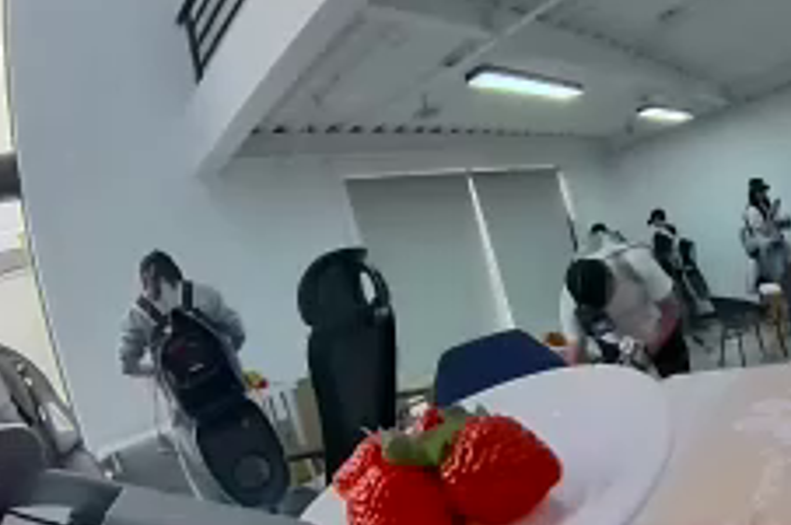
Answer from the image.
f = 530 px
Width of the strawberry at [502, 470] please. About 3.4 cm.
